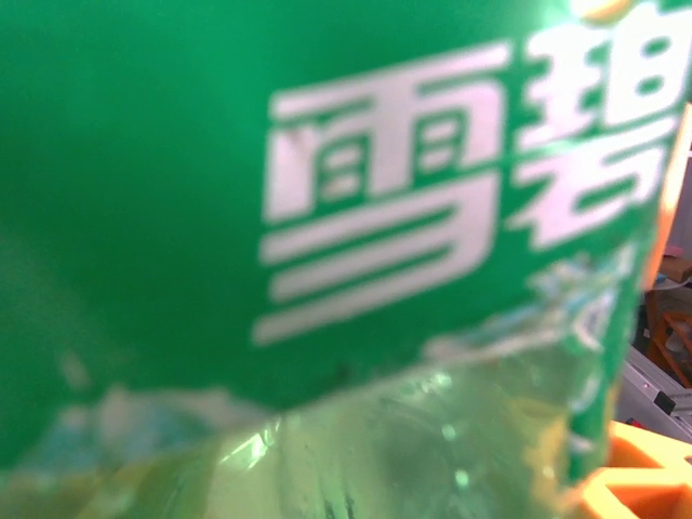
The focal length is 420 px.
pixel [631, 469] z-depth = 6.0 centimetres.
